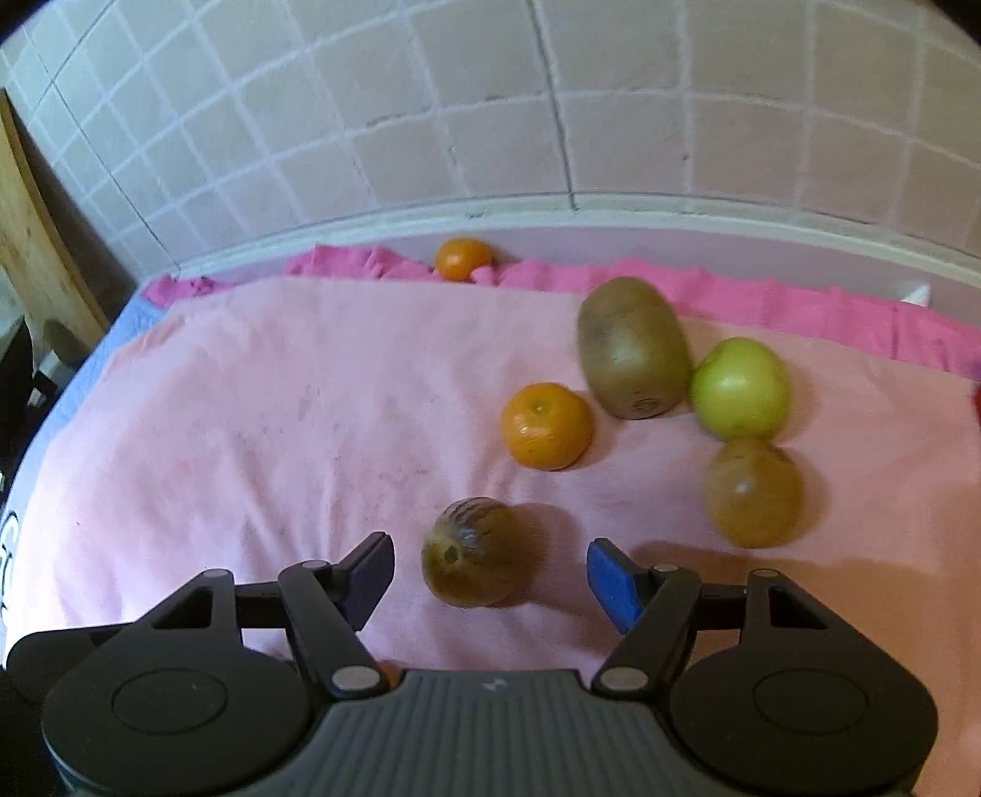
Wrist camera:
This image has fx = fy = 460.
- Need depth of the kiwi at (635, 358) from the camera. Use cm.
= 18.8
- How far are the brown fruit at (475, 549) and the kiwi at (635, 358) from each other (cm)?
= 10.3
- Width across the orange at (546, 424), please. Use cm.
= 4.0
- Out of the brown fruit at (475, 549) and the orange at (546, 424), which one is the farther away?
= orange
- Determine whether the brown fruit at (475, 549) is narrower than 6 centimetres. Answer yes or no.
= yes
